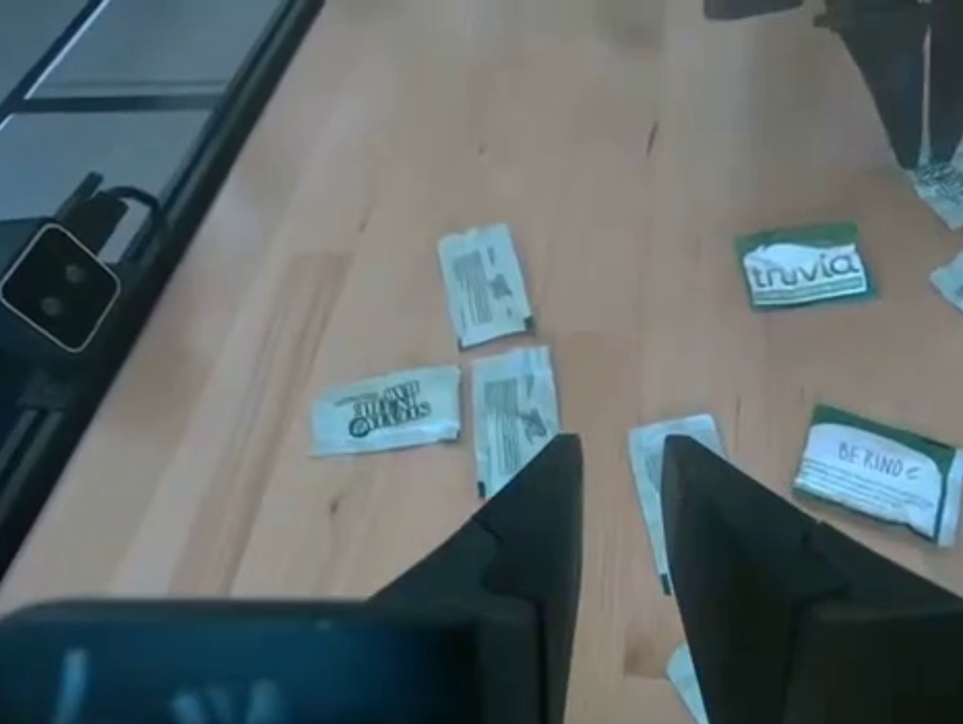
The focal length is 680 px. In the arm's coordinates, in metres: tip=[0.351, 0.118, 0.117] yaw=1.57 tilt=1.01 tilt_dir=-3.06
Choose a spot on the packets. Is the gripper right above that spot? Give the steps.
Packets: at (499, 404)
Going straight down, the gripper lands at: (642, 669)
Offset right in the image ≈ -0.049 m
Offset up in the image ≈ 0.097 m
Image right, in the arm's axes = (cos(yaw), sin(yaw)) = (cos(1.57), sin(1.57)) = (0.001, 1.000)
Image up, in the arm's axes = (-sin(yaw), cos(yaw)) = (-1.000, 0.001)
Move = offset right × image right + offset up × image up = -0.049 × (0.001, 1.000) + 0.097 × (-1.000, 0.001) = (-0.097, -0.049) m
Target = tip + move = (0.351, 0.118) + (-0.097, -0.049) = (0.254, 0.069) m
Length of the move = √((-0.097)² + (-0.049)²) = 0.109 m
Lined up (within 0.02 m)? 0.109 ≥ 0.02, so no
